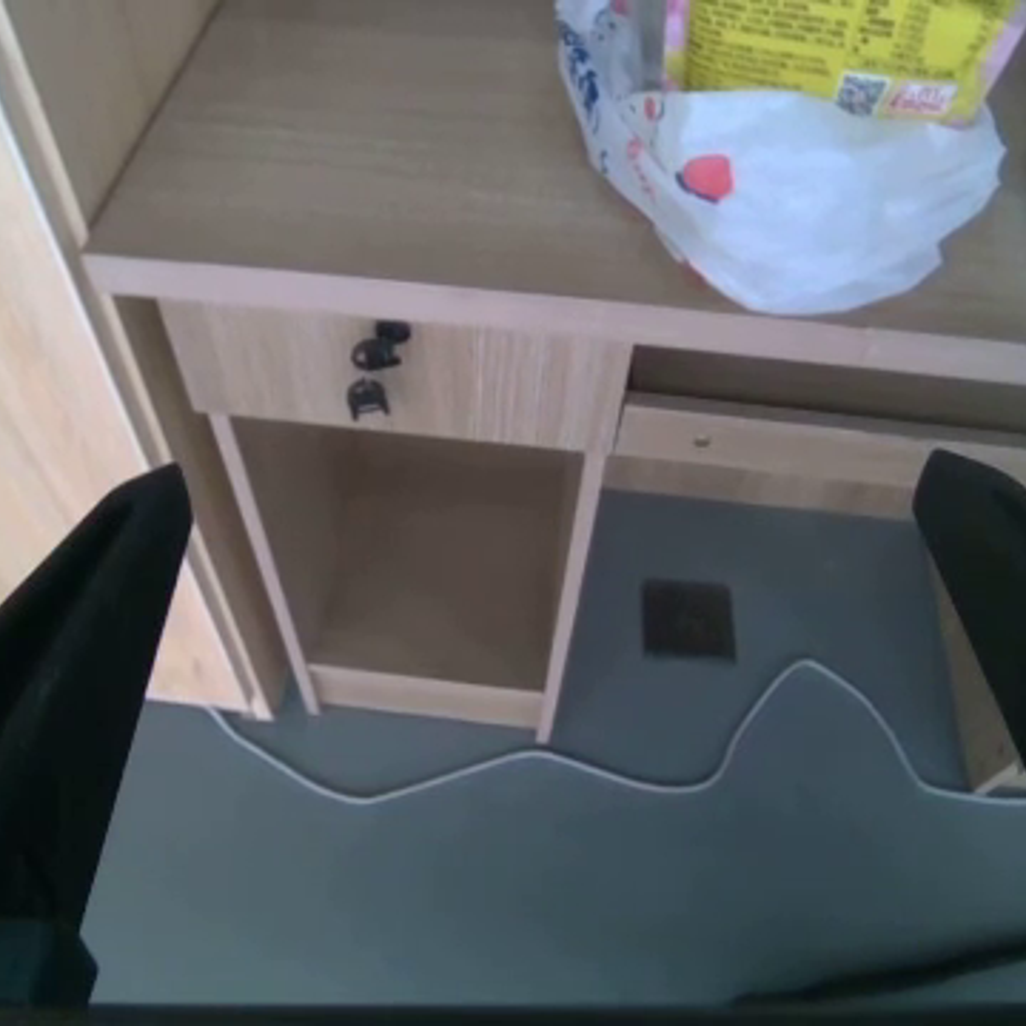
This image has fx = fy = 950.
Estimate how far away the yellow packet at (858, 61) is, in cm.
44.6
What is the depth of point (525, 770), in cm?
106.1
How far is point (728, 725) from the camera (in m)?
1.091
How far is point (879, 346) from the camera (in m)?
0.507
